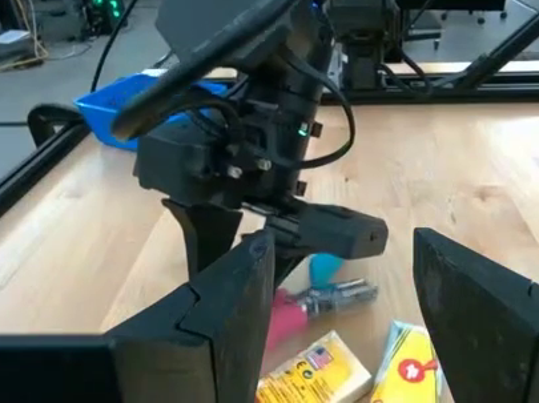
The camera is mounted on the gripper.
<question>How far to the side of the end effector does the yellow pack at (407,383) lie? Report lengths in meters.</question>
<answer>0.05 m to the right</answer>
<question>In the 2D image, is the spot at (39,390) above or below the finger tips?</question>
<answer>below</answer>
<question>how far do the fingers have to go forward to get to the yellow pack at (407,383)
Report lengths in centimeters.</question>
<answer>8 cm</answer>
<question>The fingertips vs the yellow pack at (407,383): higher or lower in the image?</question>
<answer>higher</answer>
